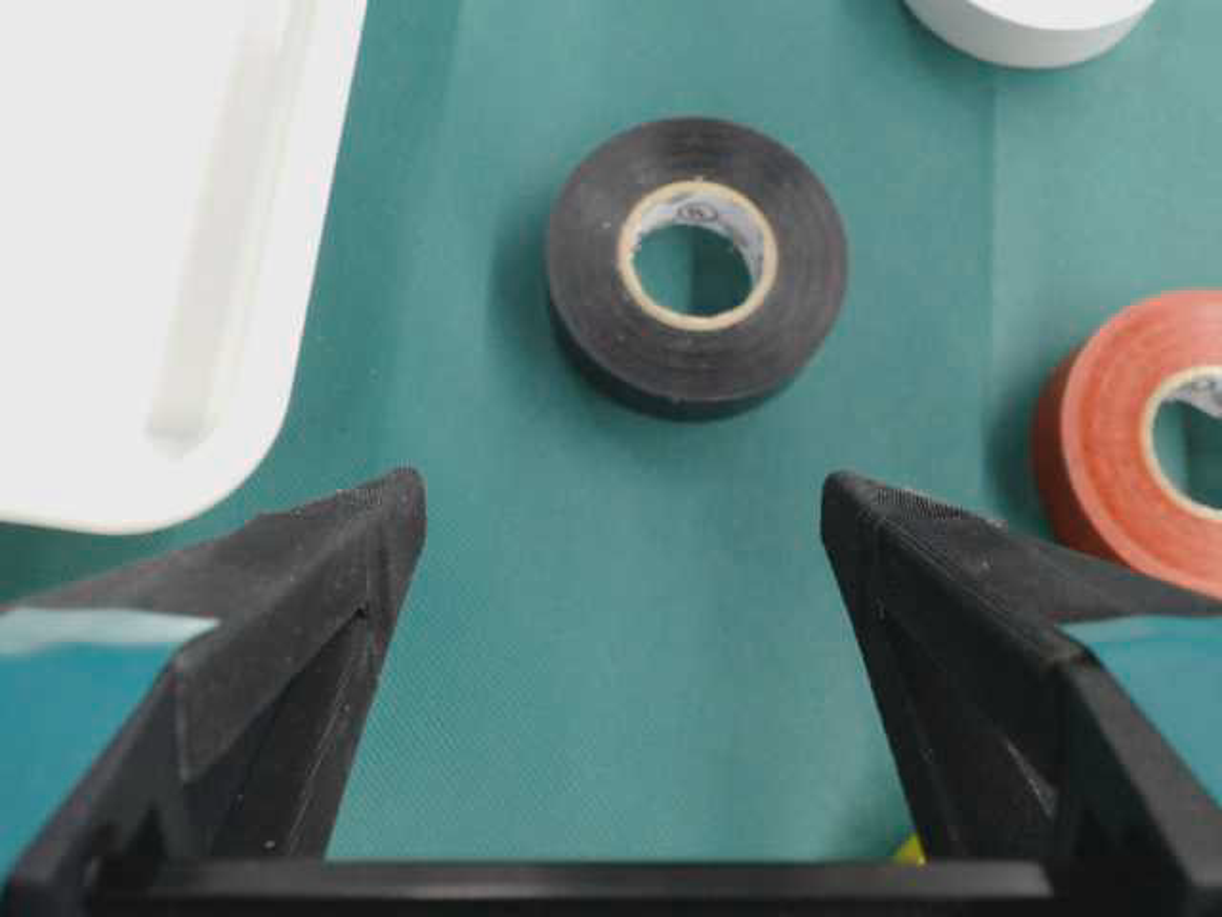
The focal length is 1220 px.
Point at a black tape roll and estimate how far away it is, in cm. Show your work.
Position in the image: (707, 172)
Edges: (696, 119), (696, 417)
Span in the image = 417 - 119 = 298 px
Actual span ≈ 7.1 cm
Depth = focal length * actual span / span in the image = 1220 * 7.1 / 298 = 29.1 cm
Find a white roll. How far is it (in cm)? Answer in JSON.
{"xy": [1016, 33], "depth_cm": 30.2}
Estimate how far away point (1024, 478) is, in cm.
28.9
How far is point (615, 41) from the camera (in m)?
0.311
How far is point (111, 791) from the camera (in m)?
0.089
